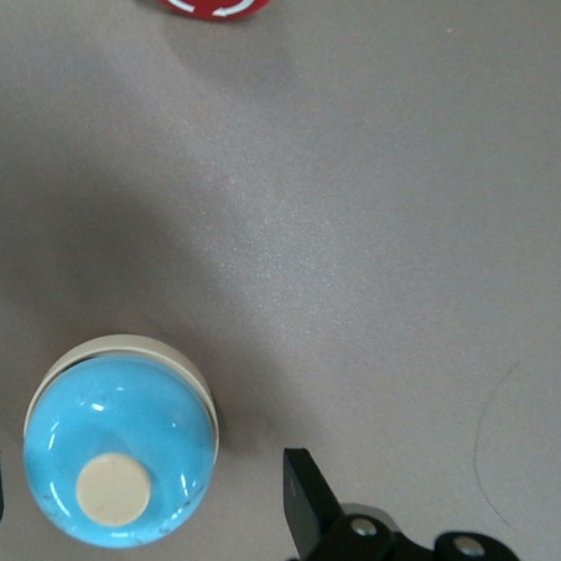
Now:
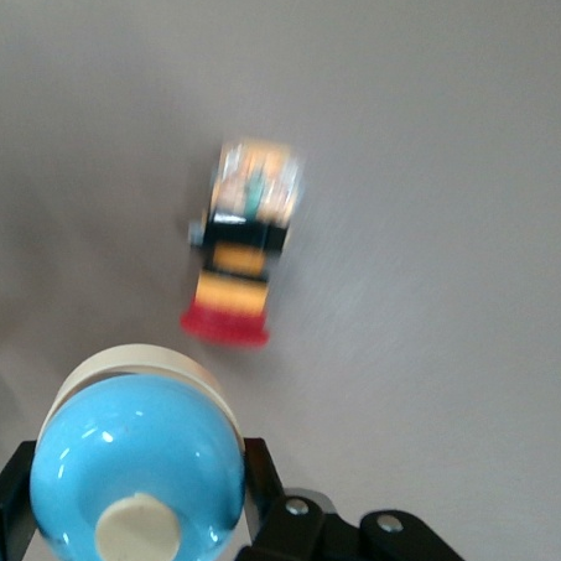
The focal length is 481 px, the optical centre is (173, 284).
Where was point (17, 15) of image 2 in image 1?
out of view
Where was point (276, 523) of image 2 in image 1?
on the gripper
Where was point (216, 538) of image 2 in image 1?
moved
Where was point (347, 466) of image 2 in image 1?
[397, 213]
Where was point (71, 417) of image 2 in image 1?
moved
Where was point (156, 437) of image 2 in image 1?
moved
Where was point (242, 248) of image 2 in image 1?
out of view
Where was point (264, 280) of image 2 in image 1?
out of view
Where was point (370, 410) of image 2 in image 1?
[426, 121]
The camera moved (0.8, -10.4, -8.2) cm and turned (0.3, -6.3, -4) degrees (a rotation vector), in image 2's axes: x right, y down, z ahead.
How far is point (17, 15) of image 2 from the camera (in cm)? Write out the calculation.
Match in image 1: out of view, so can't triangulate
Depth: about 21.0 cm
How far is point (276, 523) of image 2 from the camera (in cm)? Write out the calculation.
Match in image 1: it moves with the camera, so can't triangulate
Depth: about 10.6 cm
